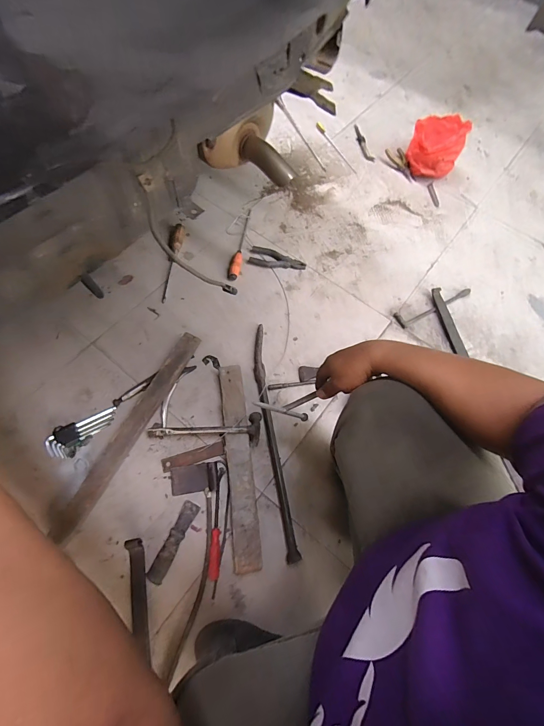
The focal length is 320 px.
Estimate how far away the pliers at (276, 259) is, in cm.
99.9
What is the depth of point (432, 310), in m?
0.945
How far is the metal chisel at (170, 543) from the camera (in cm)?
68.5
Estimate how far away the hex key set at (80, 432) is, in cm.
76.8
